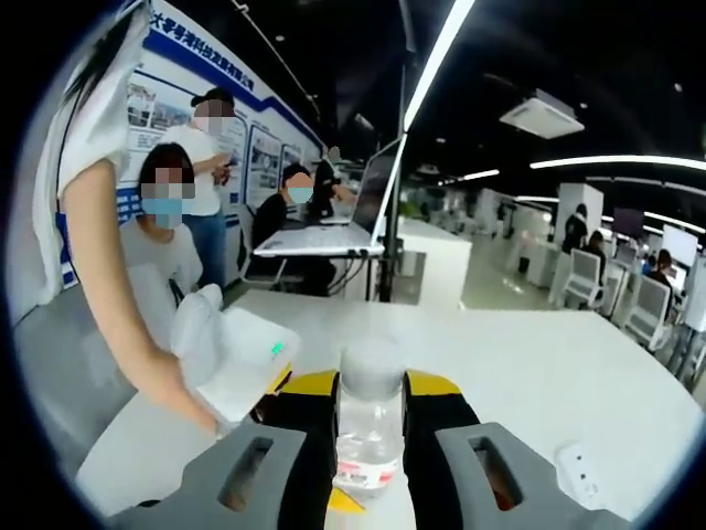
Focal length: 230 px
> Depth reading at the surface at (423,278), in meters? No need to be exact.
Its depth is about 2.0 m.
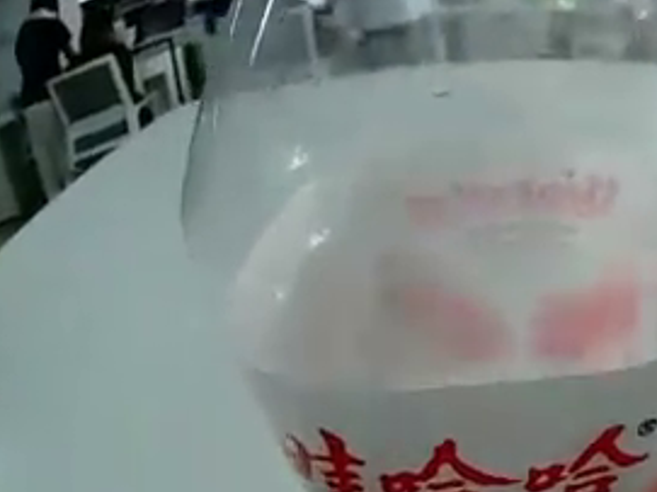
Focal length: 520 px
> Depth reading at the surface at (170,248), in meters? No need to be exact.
Its depth is about 0.4 m.
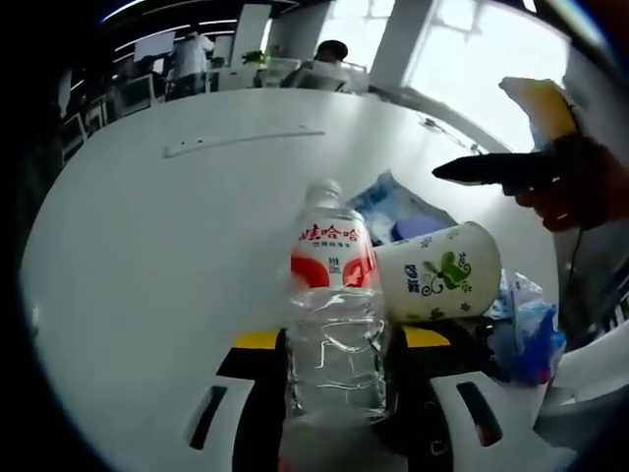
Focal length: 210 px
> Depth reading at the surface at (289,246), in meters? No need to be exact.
Its depth is about 0.2 m.
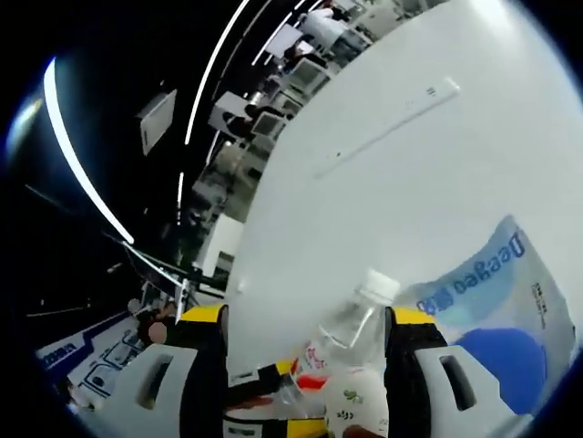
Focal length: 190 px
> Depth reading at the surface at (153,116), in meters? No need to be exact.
Its depth is about 1.9 m.
